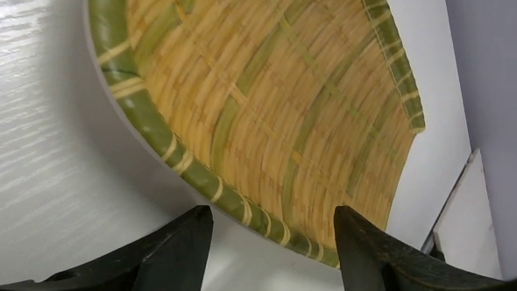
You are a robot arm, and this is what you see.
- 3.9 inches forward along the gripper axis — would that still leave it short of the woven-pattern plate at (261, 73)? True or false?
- false
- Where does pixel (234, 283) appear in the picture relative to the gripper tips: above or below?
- below
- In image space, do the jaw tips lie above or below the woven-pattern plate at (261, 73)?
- below
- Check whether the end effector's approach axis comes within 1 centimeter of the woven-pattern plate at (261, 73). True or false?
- false
